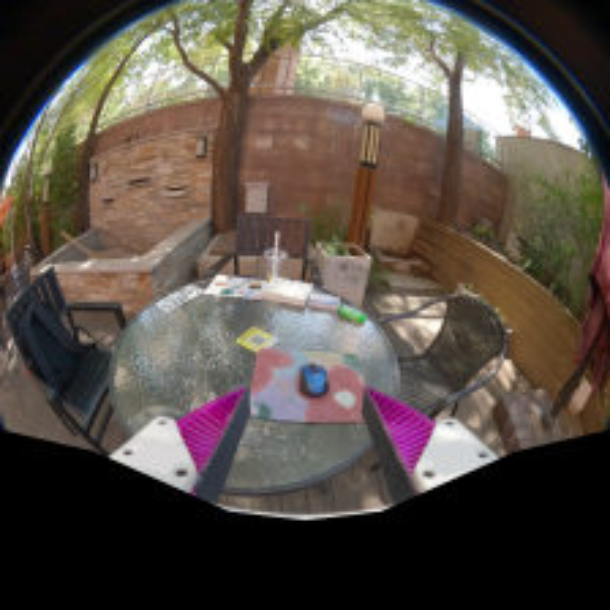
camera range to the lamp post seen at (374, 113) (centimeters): 171.7
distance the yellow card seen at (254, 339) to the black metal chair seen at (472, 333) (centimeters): 94.2
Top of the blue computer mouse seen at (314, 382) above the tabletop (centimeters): 3.9
